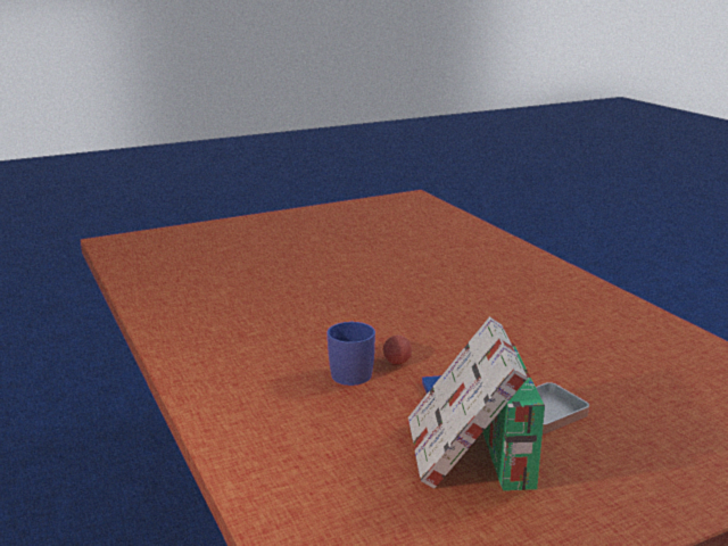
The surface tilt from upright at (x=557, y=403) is 89°.
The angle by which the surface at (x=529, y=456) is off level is 90°.
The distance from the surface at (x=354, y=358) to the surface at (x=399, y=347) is 0.079 metres.
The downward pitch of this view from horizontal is 22°.
